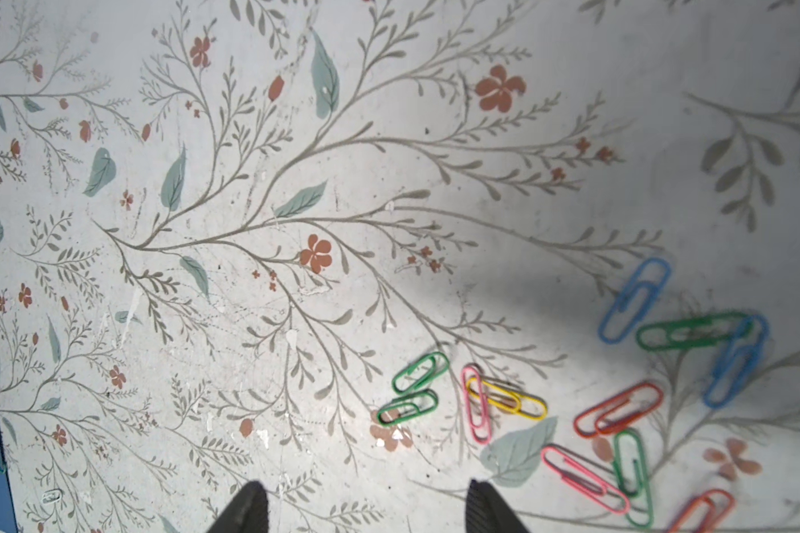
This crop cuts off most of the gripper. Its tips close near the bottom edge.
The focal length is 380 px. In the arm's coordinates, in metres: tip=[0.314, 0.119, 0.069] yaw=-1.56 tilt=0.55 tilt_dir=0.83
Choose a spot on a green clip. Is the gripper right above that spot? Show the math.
Green clip: pixel (408, 408)
Going straight down, the gripper lands at: (436, 411)
Error right in the image ~ -0.012 m
Error up in the image ~ -0.001 m
Image right, in the arm's axes = (cos(yaw), sin(yaw)) = (cos(-1.56), sin(-1.56)) = (0.011, -1.000)
Image up, in the arm's axes = (-sin(yaw), cos(yaw)) = (1.000, 0.011)
Move = error right * image right + error up * image up = -0.012 * (0.011, -1.000) + (-0.001) * (1.000, 0.011) = (-0.001, 0.012) m
Goal = tip + move = (0.314, 0.119) + (-0.001, 0.012) = (0.313, 0.131) m
Length of the move = sqrt((-0.001)**2 + 0.012**2) = 0.012 m
Lined up (within 0.02 m)? 0.012 < 0.02, so yes
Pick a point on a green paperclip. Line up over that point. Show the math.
Green paperclip: pixel (678, 341)
Going straight down, the gripper lands at: (436, 411)
Error right in the image ~ 0.073 m
Error up in the image ~ 0.034 m
Image right, in the arm's axes = (cos(yaw), sin(yaw)) = (cos(-1.56), sin(-1.56)) = (0.011, -1.000)
Image up, in the arm's axes = (-sin(yaw), cos(yaw)) = (1.000, 0.011)
Move = error right * image right + error up * image up = 0.073 * (0.011, -1.000) + 0.034 * (1.000, 0.011) = (0.035, -0.073) m
Goal = tip + move = (0.314, 0.119) + (0.035, -0.073) = (0.349, 0.046) m
Length of the move = sqrt(0.035**2 + (-0.073)**2) = 0.081 m
Lined up before the move (within 0.02 m)? 0.081 >= 0.02, so no
